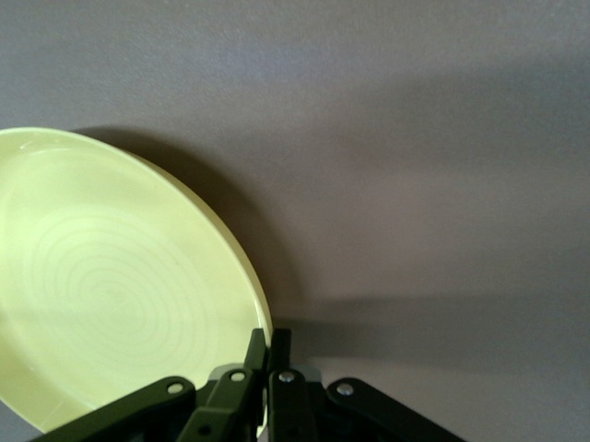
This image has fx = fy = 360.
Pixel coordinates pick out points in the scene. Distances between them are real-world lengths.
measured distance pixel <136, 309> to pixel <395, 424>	14 cm
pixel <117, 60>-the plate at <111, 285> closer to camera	pixel <117, 60>
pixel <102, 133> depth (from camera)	15 cm
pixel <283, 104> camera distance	13 cm
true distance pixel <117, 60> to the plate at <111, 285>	10 cm
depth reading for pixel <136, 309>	18 cm
